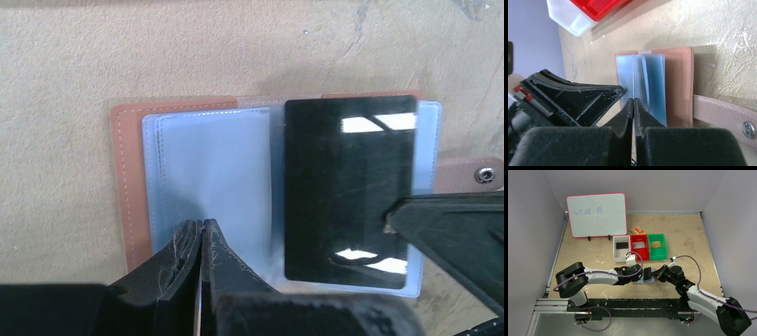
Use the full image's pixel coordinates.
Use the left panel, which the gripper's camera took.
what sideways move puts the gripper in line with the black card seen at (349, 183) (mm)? right 67
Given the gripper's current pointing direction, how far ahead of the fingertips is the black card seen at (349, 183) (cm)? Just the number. 1.6
